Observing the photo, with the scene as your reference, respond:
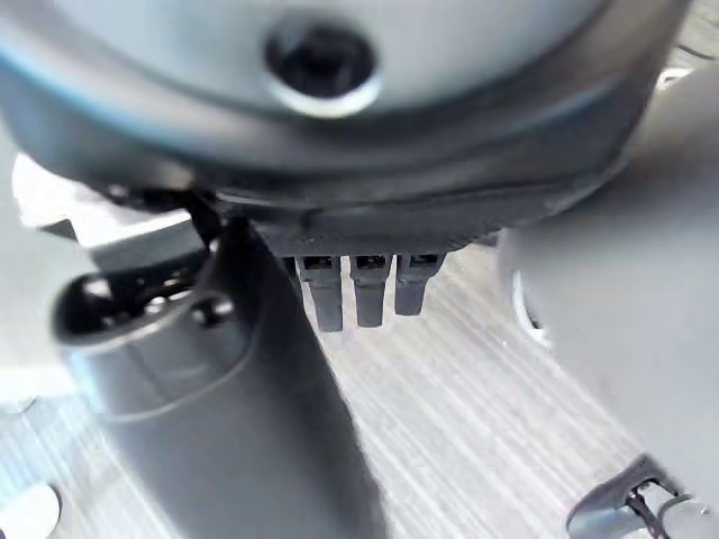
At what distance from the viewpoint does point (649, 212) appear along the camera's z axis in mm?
87

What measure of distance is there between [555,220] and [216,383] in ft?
0.360

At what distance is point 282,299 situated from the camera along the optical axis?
6.5 centimetres

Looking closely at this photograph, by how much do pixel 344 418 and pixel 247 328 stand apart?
0.134 ft

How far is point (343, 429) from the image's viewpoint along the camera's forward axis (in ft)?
0.265

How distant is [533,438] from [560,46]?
25.03 inches

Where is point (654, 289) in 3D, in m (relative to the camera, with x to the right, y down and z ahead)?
(0.076, 0.002, 0.088)

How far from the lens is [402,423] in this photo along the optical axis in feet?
1.950

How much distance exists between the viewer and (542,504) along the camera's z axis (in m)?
0.532

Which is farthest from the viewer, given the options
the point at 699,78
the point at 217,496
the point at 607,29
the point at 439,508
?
the point at 439,508

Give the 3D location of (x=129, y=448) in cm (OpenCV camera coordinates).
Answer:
(-3.8, 2.8, 5.6)

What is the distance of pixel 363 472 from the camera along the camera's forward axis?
0.292ft

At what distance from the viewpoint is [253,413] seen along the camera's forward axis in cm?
5.7

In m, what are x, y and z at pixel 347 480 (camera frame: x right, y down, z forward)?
(-0.003, 0.047, 0.081)

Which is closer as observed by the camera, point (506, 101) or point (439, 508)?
point (506, 101)

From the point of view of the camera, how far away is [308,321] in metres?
0.076

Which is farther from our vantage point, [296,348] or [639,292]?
[639,292]

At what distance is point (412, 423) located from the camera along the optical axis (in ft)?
1.943

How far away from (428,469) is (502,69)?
0.642 m

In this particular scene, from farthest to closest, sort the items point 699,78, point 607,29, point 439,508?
point 439,508 > point 699,78 > point 607,29

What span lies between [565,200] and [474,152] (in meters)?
0.030

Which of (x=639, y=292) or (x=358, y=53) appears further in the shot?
(x=639, y=292)

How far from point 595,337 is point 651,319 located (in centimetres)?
1.8
